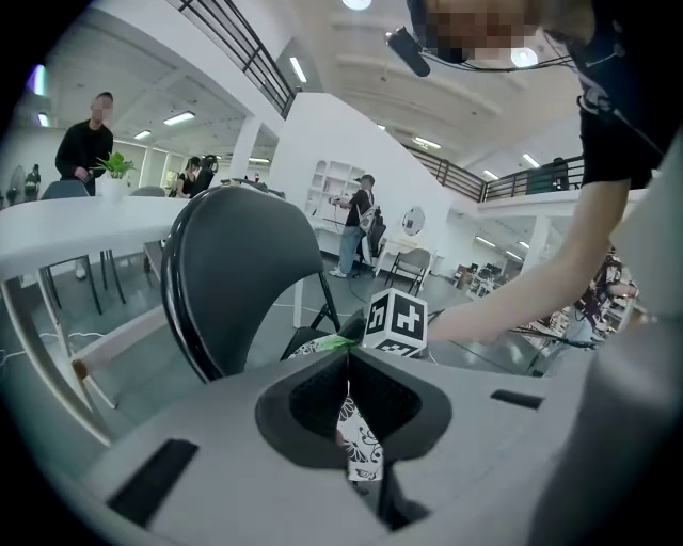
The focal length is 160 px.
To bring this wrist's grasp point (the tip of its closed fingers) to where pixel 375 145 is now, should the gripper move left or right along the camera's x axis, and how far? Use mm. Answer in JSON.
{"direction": "right", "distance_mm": 571}

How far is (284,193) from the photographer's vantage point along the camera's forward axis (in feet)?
9.369

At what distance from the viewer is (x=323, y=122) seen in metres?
2.475

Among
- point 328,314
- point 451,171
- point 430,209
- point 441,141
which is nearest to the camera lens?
point 328,314

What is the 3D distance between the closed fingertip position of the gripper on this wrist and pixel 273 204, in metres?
0.249

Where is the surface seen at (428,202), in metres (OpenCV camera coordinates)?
(1.645, -1.356, 2.805)

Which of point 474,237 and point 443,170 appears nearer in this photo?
point 443,170

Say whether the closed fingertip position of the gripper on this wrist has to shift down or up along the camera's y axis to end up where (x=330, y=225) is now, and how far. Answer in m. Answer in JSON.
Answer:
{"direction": "up", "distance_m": 0.849}

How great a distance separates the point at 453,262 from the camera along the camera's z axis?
526.4 cm

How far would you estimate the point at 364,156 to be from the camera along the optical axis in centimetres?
260.7

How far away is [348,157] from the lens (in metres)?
2.623

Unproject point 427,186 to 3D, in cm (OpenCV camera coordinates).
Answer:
(161.3, -165.8, 271.7)

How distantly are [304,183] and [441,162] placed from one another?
398.1cm

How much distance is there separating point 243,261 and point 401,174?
331.8 centimetres

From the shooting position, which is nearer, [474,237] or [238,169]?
[238,169]

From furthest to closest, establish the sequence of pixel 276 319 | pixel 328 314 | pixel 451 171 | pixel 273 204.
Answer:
pixel 451 171 > pixel 276 319 > pixel 328 314 > pixel 273 204

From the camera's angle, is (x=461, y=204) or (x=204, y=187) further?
(x=461, y=204)

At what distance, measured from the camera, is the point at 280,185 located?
2831 mm

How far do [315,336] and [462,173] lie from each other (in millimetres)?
5805

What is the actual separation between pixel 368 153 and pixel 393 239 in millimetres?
1697

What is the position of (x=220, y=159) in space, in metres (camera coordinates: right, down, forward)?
(-4.367, -3.964, 4.179)

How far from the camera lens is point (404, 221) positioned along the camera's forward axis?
293.1cm

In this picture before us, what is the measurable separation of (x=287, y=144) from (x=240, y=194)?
11.815 feet

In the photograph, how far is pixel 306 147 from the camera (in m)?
2.616

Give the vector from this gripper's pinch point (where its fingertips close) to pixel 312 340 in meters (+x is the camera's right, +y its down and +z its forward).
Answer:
(-0.107, 0.162, 0.362)

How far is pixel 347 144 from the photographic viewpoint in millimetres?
2561

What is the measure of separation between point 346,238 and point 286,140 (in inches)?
98.61
